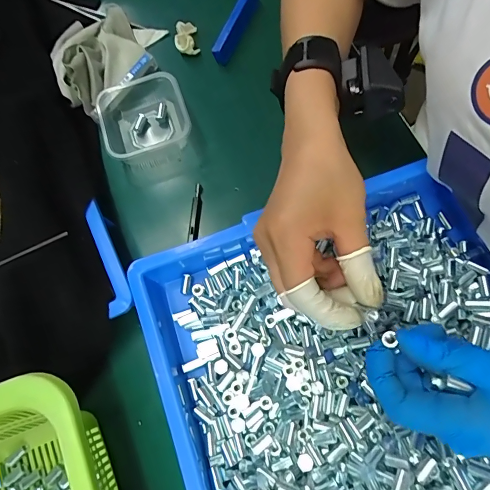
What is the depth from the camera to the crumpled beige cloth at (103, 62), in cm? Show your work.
Opposite edges: (125, 14), (64, 97)
True span across the line of sight ≈ 10.5 cm
Span in pixels = sqrt((125 - 64)^2 + (97 - 14)^2) = 103 px
Focal length ≈ 380 px
Depth = focal length * true span / span in pixels = 380 * 10.5 / 103 = 38.7 cm
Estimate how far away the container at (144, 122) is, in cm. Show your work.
Opposite edges: (100, 130), (186, 107)
True span across the line of sight ≈ 8.8 cm
Span in pixels = sqrt((186 - 100)^2 + (130 - 107)^2) = 89 px
Depth = focal length * true span / span in pixels = 380 * 8.8 / 89 = 37.6 cm
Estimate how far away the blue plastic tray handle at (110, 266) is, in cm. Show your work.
Opposite edges: (95, 200), (122, 315)
True span across the line of sight ≈ 9.6 cm
Span in pixels = sqrt((122 - 95)^2 + (315 - 200)^2) = 118 px
Depth = focal length * true span / span in pixels = 380 * 9.6 / 118 = 30.9 cm
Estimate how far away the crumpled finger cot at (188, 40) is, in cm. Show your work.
Opposite edges: (188, 21), (187, 55)
True span across the line of sight ≈ 3.6 cm
Span in pixels = sqrt((188 - 187)^2 + (55 - 21)^2) = 34 px
Depth = focal length * true span / span in pixels = 380 * 3.6 / 34 = 40.2 cm
